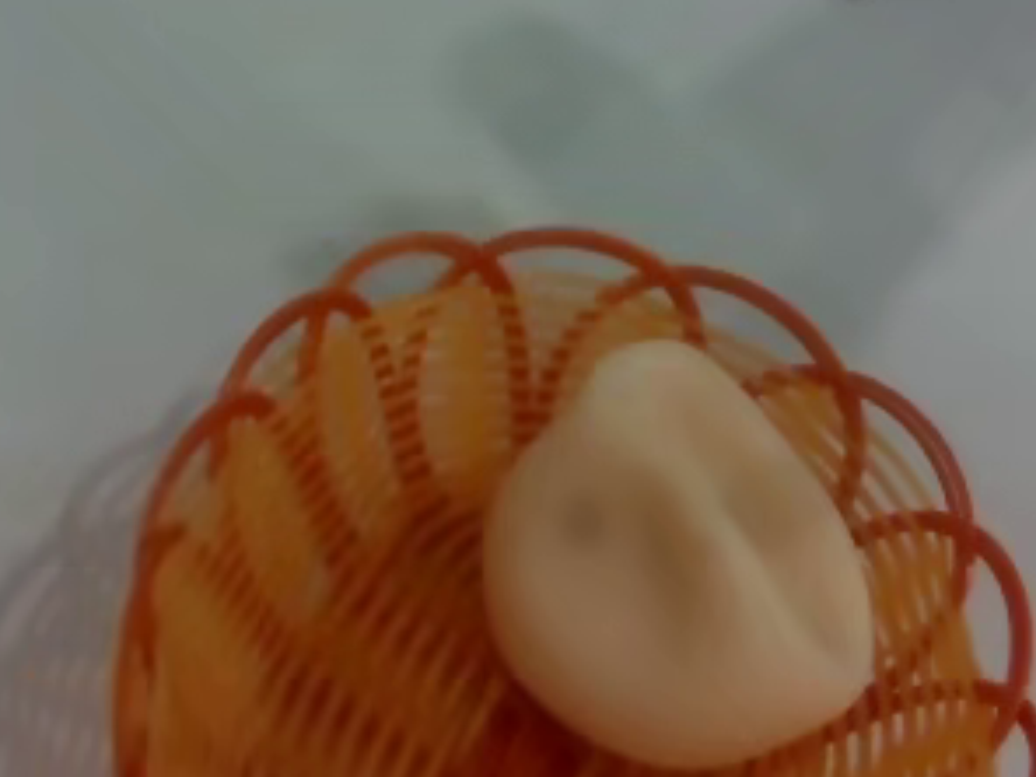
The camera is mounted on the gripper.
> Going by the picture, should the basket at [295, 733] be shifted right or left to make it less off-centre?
Right
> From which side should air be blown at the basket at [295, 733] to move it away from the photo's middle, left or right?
Right
